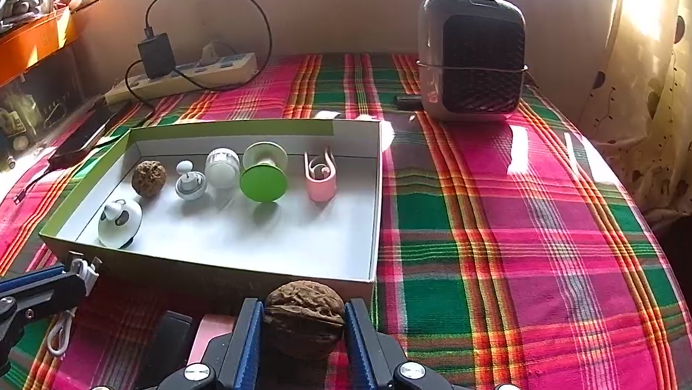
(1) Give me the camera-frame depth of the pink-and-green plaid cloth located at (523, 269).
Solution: Depth: 17.2 cm.
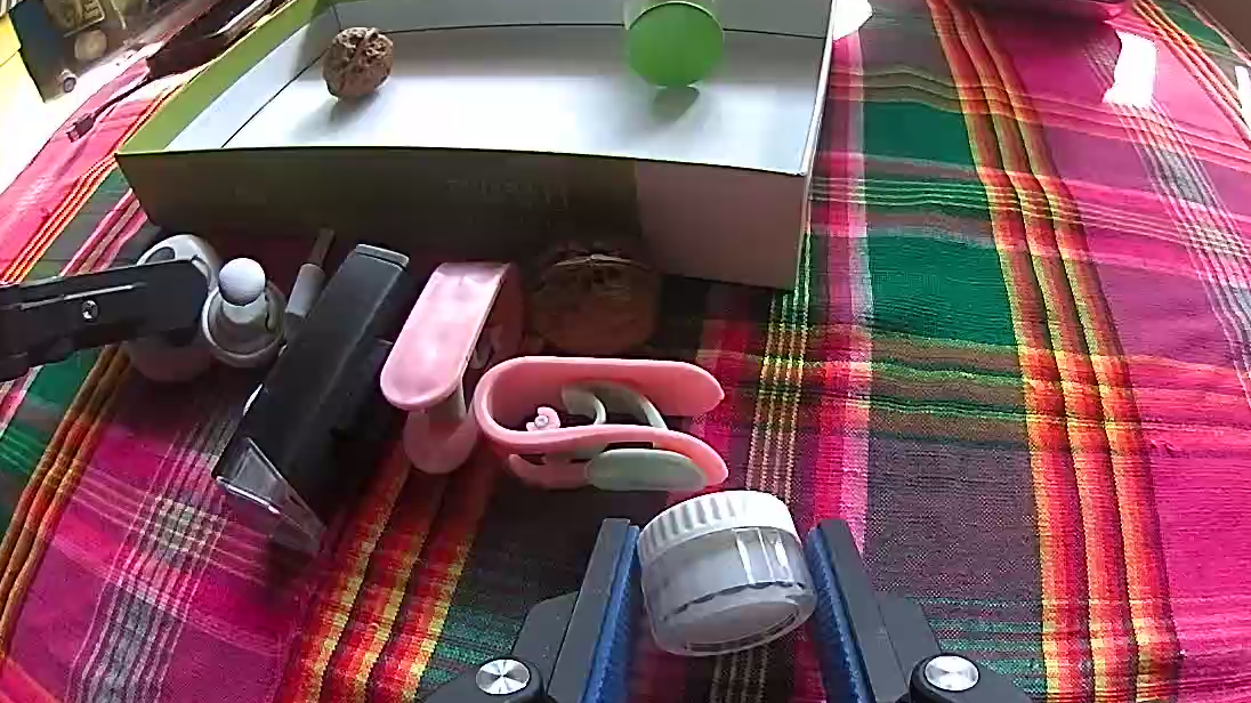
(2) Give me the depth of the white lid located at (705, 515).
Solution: Depth: 10.7 cm.
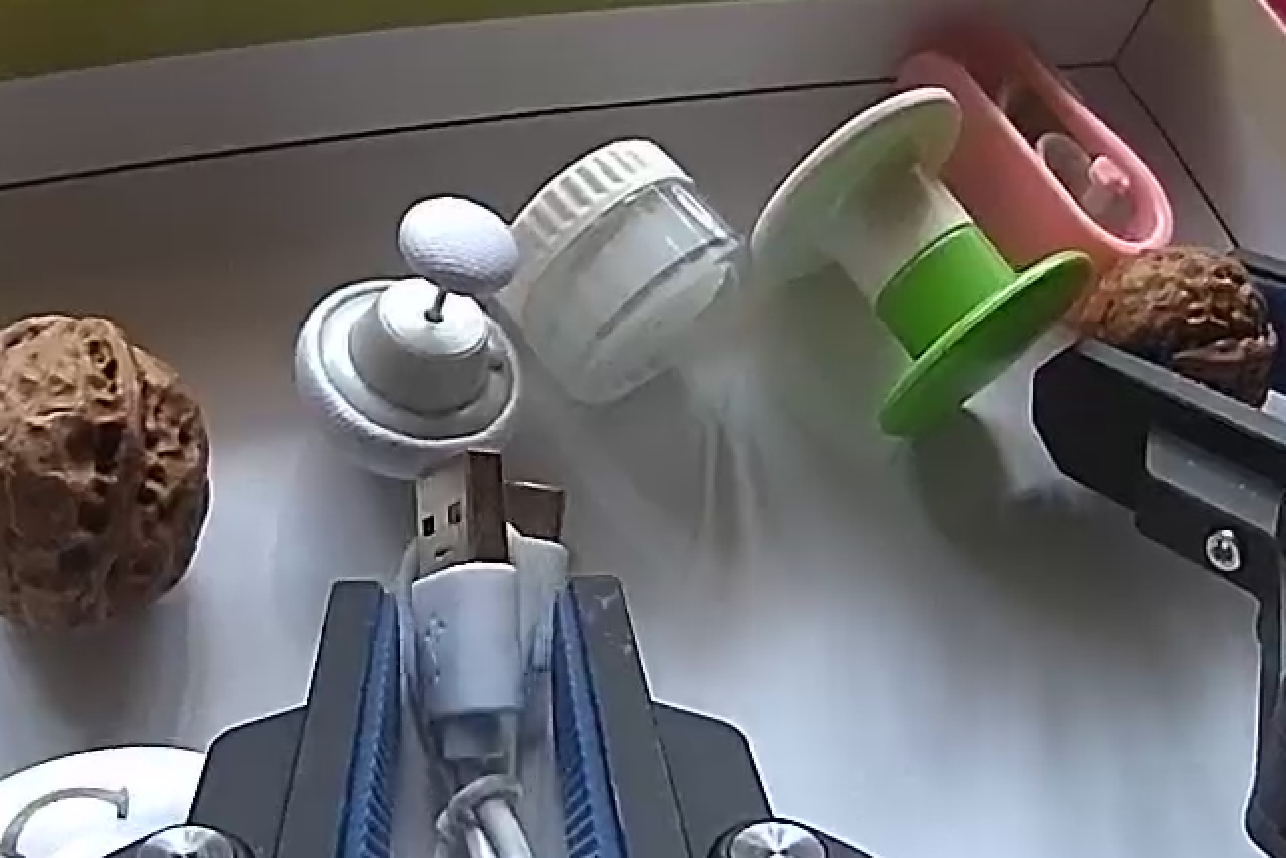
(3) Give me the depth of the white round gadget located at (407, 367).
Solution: Depth: 13.0 cm.
